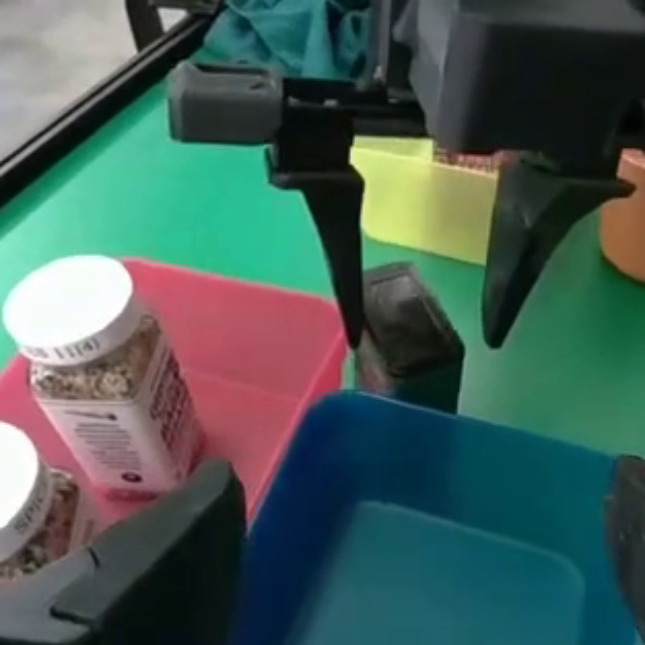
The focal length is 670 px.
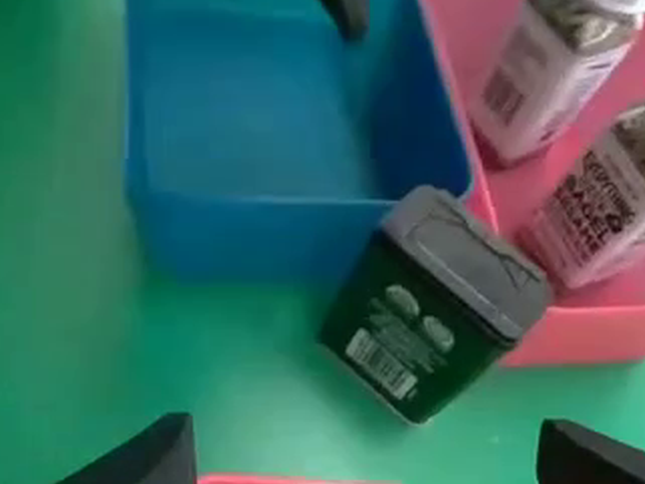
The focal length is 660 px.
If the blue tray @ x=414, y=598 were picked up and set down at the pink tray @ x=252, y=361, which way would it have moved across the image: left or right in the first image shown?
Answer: Left.
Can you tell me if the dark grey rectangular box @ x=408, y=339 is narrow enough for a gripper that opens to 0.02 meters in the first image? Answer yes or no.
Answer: No.
